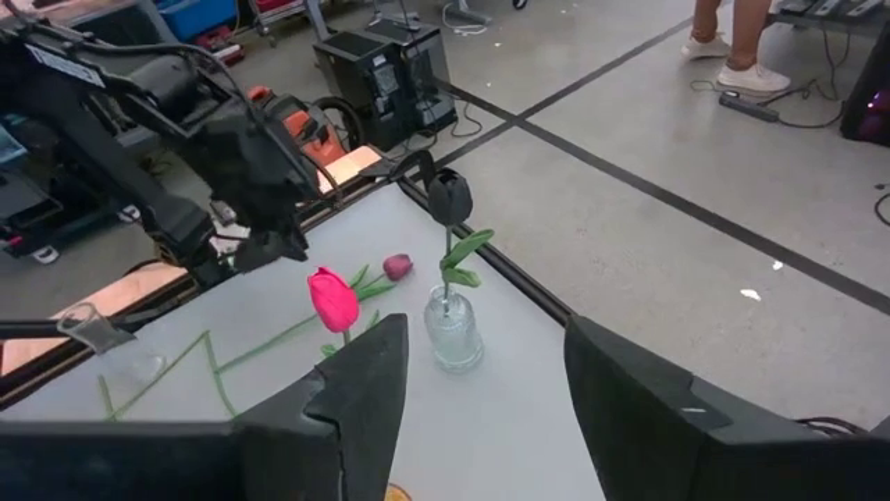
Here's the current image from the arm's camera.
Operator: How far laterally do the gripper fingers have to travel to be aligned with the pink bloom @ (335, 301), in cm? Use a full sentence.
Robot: In the left-right direction, the pink bloom @ (335, 301) is displaced from the claw by 8.3 cm left.
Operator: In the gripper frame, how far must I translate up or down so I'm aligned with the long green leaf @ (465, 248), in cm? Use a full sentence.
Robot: The up/down move of the end effector in its own frame that lines it up with the long green leaf @ (465, 248) is 7.9 cm down.
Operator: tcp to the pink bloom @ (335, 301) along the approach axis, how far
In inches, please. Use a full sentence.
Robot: Along where the gripper points, the separation between its tips and the pink bloom @ (335, 301) is 6.6 in.
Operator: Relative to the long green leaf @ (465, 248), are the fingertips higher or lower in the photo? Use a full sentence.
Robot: In the photo, the fingertips appear lower than the long green leaf @ (465, 248).
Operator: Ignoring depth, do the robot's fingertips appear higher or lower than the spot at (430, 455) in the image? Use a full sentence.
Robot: The robot's fingertips are higher in the image.
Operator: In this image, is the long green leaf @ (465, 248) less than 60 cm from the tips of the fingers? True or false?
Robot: True.
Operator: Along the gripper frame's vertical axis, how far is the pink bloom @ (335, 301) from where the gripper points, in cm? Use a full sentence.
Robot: The TCP, moving up or down in the tool frame to center on the pink bloom @ (335, 301), needs to go 7.6 cm down.
